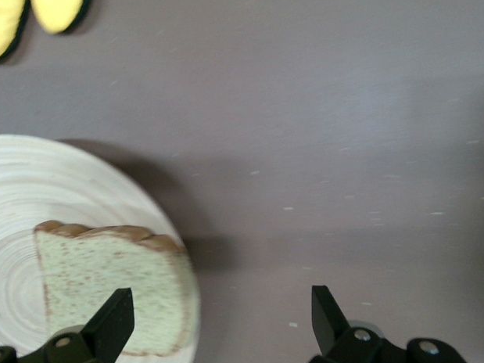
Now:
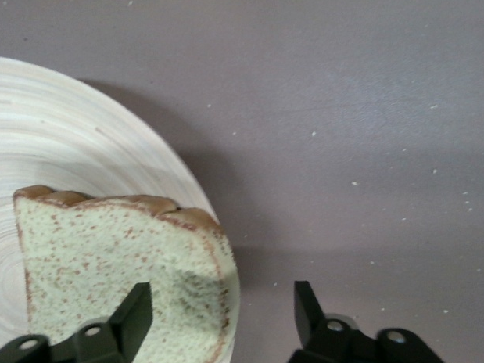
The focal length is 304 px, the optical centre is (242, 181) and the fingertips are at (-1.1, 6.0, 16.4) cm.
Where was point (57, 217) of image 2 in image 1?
[66, 245]
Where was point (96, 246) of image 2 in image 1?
[94, 264]
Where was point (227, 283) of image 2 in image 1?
[187, 288]
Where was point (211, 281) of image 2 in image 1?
[175, 287]
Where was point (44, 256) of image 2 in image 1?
[58, 273]
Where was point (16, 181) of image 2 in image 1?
[35, 217]
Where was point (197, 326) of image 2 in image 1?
[168, 319]
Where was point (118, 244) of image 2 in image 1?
[110, 262]
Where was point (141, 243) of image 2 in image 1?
[126, 261]
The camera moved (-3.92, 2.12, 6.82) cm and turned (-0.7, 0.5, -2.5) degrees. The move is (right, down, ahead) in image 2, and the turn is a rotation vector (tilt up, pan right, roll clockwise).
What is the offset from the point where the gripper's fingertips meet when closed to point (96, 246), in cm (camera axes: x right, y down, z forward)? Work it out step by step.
In image 1: (94, 264)
Lens distortion: small
Without the rotation = (94, 264) rotated by (0.7, -0.5, 2.5) degrees = (88, 254)
Parallax in x = 88 − 96 = -8 px, too small to triangulate
Estimated depth ≈ 17.6 cm
Right of the camera ≈ -8.6 cm
Down from the camera ≈ 3.7 cm
Offset = (right, down, depth) − fingertips = (-8.6, 3.7, 17.6) − (-1.1, 6.0, 16.4) = (-7.5, -2.3, 1.2) cm
If I closed now, would that point be between the fingertips? no
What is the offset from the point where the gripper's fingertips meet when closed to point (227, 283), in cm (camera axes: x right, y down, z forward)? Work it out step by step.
In image 1: (187, 288)
Lens distortion: small
Without the rotation = (187, 288) rotated by (0.7, -0.5, 2.5) degrees = (180, 281)
Parallax in x = 180 − 227 = -47 px
Pixels from centre = 180 − 242 = -62 px
Depth = (focal length × move right − pixels from centre × move ahead) ÷ parallax = (304 × (-3.92) − (-62) × 6.82) ÷ (-47) = (-1191.68 − (-422.84)) ÷ (-47) = -768.84 ÷ (-47) = 16.4 cm
Right of the camera = (x − centre x) × depth ÷ focal length = (227 − 242) × 16.4 ÷ 304 = -0.8 cm
Down from the camera = (y − centre y) × depth ÷ focal length = (283 − 181) × 16.4 ÷ 304 = 5.5 cm
Offset = (right, down, depth) − fingertips = (-0.8, 5.5, 16.4) − (-1.1, 6.0, 16.4) = (0.3, -0.5, 0.0) cm
If I closed now, would that point be between the fingertips? yes
